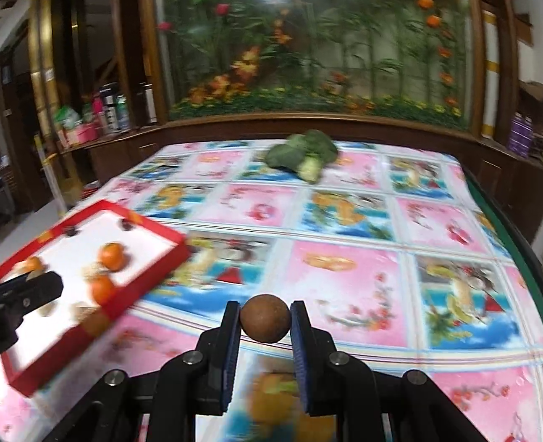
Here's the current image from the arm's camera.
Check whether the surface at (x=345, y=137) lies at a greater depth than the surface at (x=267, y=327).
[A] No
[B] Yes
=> B
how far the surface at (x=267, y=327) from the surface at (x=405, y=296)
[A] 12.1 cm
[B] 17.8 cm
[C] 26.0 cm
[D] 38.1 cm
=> B
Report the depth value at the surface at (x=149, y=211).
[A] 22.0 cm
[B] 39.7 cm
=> B
